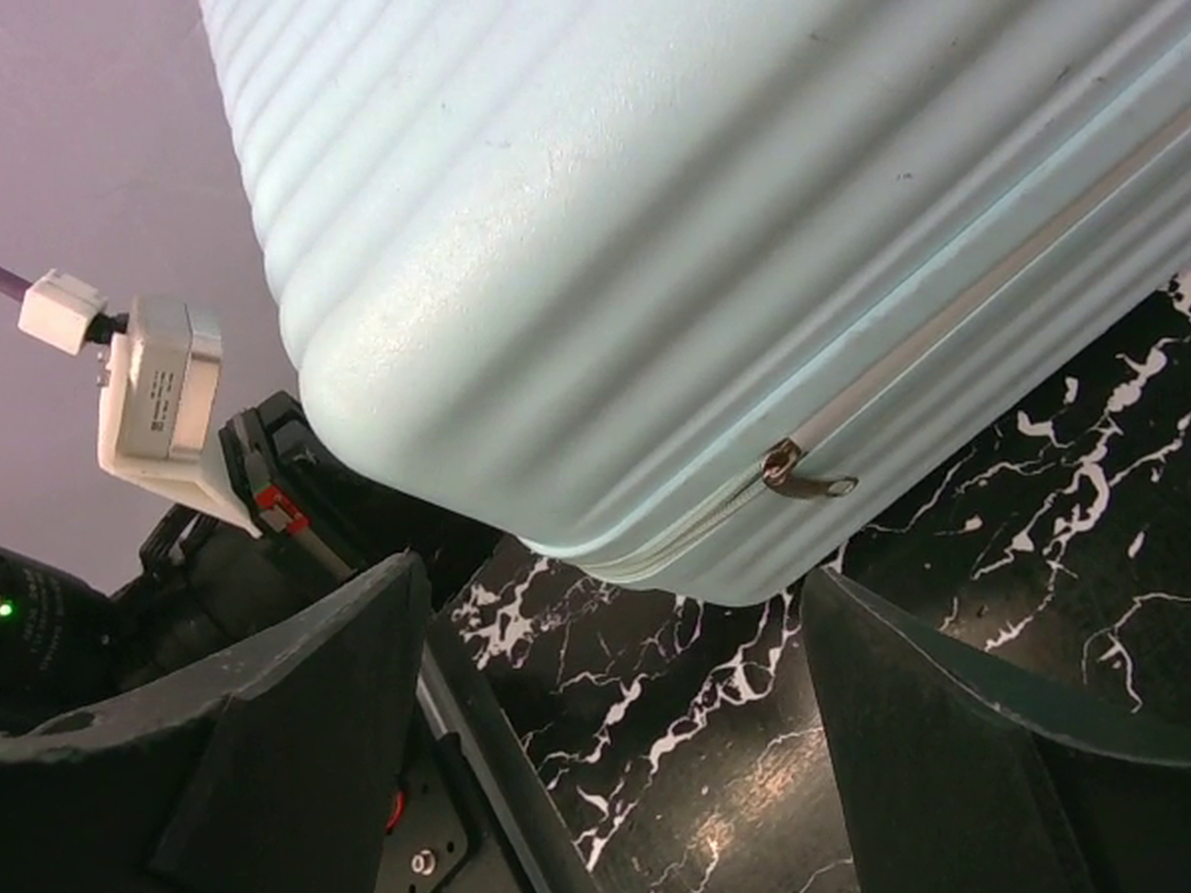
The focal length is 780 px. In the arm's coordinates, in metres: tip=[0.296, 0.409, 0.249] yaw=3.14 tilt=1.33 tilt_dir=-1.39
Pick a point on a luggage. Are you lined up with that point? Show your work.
Luggage: pixel (649, 283)
Going straight down, the gripper lands at: (941, 704)
Error right in the image ≈ 0.008 m (measured parallel to the ground, though from here the point appears left of the landing spot)
Error up in the image ≈ 0.072 m
Image right, in the arm's axes = (cos(yaw), sin(yaw)) = (cos(3.14), sin(3.14)) = (-1.000, 0.002)
Image up, in the arm's axes = (-sin(yaw), cos(yaw)) = (-0.002, -1.000)
Move = error right * image right + error up * image up = 0.008 * (-1.000, 0.002) + 0.072 * (-0.002, -1.000) = (-0.008, -0.072) m
New position = tip + move = (0.296, 0.409) + (-0.008, -0.072) = (0.288, 0.337) m
Distance to move = sqrt((-0.008)^2 + (-0.072)^2) = 0.072 m
Lined up (within 0.02 m)? 0.072 >= 0.02, so no
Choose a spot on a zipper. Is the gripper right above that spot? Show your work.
Zipper: pixel (772, 476)
Going straight down, the gripper lands at: (941, 704)
Error right in the image ≈ -0.003 m
Error up in the image ≈ 0.055 m
Image right, in the arm's axes = (cos(yaw), sin(yaw)) = (cos(3.14), sin(3.14)) = (-1.000, 0.002)
Image up, in the arm's axes = (-sin(yaw), cos(yaw)) = (-0.002, -1.000)
Move = error right * image right + error up * image up = -0.003 * (-1.000, 0.002) + 0.055 * (-0.002, -1.000) = (0.003, -0.055) m
New position = tip + move = (0.296, 0.409) + (0.003, -0.055) = (0.299, 0.354) m
Distance to move = sqrt(0.003^2 + (-0.055)^2) = 0.055 m
Lined up (within 0.02 m)? 0.055 >= 0.02, so no
